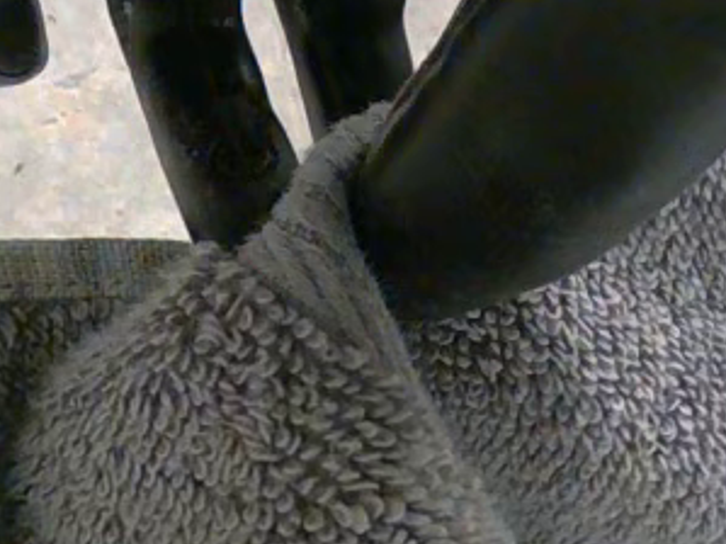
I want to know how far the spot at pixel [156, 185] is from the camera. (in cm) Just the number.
66
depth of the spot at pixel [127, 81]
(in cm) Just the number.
64
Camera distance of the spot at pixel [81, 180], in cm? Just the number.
64
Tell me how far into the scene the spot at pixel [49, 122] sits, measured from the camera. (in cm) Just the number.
62
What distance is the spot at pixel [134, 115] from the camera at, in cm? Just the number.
64
